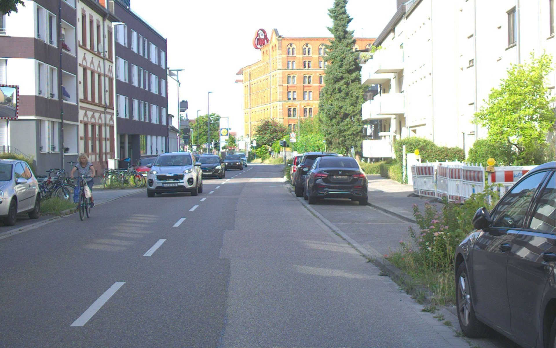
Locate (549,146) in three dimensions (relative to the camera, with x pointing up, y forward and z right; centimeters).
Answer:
(65, 2704, 744)

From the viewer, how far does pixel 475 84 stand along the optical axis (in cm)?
4192

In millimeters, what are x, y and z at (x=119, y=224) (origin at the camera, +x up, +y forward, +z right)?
(-1181, 21989, -3478)

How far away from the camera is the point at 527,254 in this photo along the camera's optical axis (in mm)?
6310

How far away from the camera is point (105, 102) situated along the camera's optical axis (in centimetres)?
6588

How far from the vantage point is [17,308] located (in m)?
9.94

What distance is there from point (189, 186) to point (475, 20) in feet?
46.9

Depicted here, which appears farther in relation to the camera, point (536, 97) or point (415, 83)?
point (415, 83)

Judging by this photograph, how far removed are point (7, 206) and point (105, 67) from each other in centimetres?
4583

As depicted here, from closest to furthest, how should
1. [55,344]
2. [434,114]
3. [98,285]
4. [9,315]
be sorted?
[55,344] < [9,315] < [98,285] < [434,114]

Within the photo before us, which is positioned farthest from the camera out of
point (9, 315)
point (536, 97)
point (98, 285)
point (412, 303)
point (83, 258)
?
point (536, 97)

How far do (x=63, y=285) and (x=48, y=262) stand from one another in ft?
9.12

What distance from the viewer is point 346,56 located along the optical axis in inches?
3057

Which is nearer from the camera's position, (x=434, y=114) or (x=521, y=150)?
(x=521, y=150)

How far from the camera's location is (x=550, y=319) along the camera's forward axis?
5.77 metres

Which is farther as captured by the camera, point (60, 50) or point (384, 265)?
point (60, 50)

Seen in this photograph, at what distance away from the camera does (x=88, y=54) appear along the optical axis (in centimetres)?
6083

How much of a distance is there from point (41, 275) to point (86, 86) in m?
48.7

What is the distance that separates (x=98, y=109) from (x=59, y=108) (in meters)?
11.1

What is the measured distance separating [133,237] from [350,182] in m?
11.9

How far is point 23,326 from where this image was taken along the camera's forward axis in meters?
8.80

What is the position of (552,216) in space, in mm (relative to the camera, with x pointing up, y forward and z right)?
(-284, 6208, 1730)

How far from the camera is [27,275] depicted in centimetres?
1271
